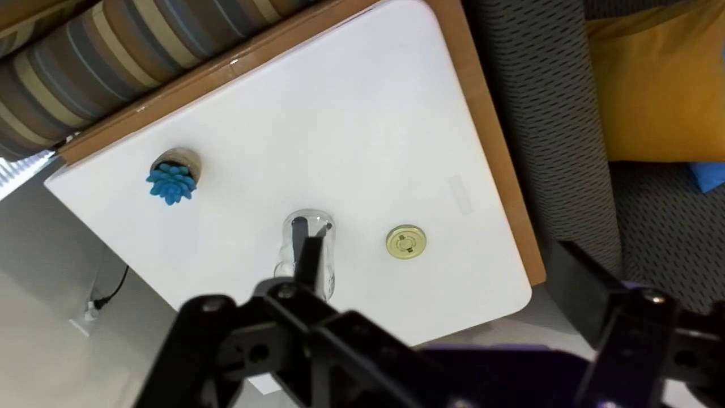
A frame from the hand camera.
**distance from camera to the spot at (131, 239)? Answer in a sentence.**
From where the picture was taken, the spot at (131, 239) is about 67.8 cm away.

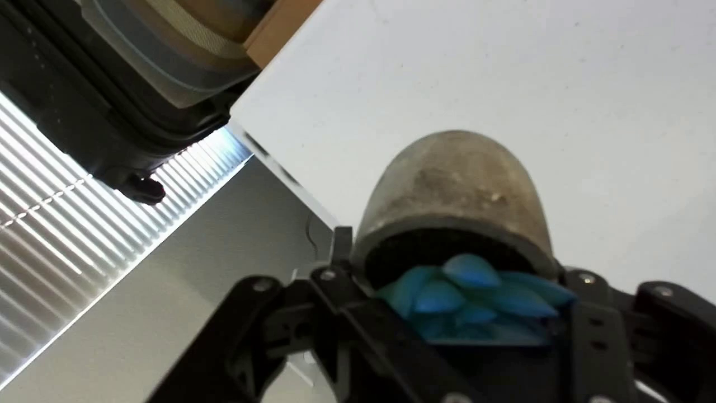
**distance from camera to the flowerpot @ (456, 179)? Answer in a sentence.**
From where the picture was taken, the flowerpot @ (456, 179) is about 11.6 cm away.

